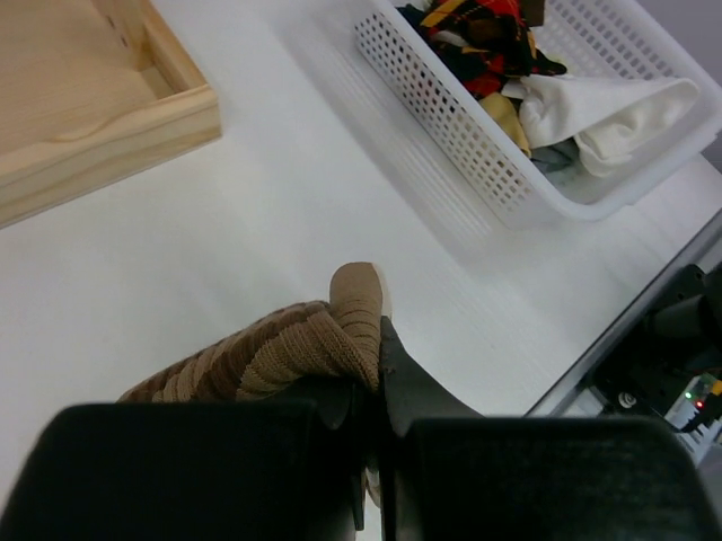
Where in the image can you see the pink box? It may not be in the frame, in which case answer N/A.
N/A

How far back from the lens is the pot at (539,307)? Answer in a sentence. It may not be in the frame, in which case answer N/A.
N/A

